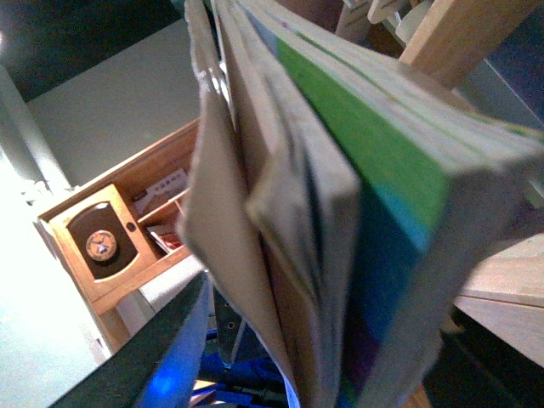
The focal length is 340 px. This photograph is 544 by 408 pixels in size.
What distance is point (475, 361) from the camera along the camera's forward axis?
0.066m

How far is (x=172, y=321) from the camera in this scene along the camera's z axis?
0.076 m

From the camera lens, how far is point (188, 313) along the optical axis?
0.263ft

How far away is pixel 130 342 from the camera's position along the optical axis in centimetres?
7.0

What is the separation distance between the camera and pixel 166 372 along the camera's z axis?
0.070 m

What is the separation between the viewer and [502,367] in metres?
0.064

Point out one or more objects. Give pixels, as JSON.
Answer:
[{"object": "darker wooden cabinet", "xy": [110, 247]}, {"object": "teal-blue book", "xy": [382, 212]}]

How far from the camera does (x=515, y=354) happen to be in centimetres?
6.7

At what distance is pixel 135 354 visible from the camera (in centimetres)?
6.7
